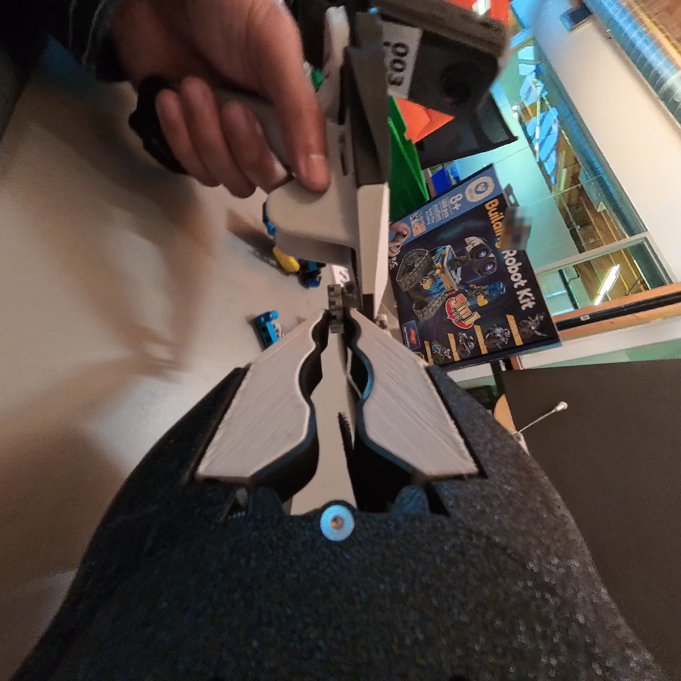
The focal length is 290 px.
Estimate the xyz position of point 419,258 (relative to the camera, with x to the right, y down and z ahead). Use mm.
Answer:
(149, -156, 542)

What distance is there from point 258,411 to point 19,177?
0.155 m

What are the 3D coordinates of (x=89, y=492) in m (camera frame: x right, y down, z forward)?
(-0.102, 0.062, 0.116)

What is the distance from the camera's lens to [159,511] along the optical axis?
57 millimetres

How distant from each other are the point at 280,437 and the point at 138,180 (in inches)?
7.42

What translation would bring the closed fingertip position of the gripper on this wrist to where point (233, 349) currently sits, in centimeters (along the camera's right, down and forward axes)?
(-7.3, 2.1, 4.5)

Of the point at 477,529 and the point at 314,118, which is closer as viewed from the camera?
the point at 477,529

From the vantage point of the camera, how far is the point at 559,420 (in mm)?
402

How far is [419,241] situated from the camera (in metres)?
0.547

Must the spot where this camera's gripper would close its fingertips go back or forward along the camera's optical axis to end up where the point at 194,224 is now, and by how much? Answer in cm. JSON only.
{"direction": "forward", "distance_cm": 4.7}

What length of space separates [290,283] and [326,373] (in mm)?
95

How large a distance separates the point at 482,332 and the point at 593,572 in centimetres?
43.9

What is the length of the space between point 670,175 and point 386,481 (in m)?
4.877

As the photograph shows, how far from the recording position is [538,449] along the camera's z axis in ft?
1.277

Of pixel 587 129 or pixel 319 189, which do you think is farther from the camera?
pixel 587 129

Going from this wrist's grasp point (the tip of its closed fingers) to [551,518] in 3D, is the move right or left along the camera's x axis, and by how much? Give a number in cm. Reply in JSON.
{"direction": "right", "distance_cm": 4.2}

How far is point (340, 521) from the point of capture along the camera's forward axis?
53 millimetres

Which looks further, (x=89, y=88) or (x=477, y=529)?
(x=89, y=88)

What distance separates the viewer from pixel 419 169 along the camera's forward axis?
643mm

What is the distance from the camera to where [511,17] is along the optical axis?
157.76 inches

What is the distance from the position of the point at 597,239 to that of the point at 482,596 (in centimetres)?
521.8

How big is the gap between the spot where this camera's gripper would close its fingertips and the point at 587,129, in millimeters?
5347

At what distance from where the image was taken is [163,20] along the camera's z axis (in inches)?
5.11

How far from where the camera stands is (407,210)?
60.0cm

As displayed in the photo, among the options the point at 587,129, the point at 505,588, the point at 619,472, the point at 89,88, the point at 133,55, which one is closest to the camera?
the point at 505,588

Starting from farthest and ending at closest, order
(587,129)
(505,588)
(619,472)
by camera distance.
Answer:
1. (587,129)
2. (619,472)
3. (505,588)

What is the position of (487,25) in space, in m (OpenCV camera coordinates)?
(0.080, -0.171, 0.155)
